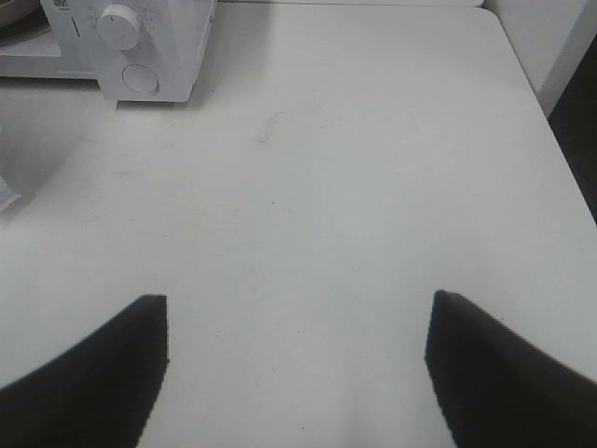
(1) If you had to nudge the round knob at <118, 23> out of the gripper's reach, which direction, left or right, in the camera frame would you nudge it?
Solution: left
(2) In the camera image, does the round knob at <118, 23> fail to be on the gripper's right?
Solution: yes
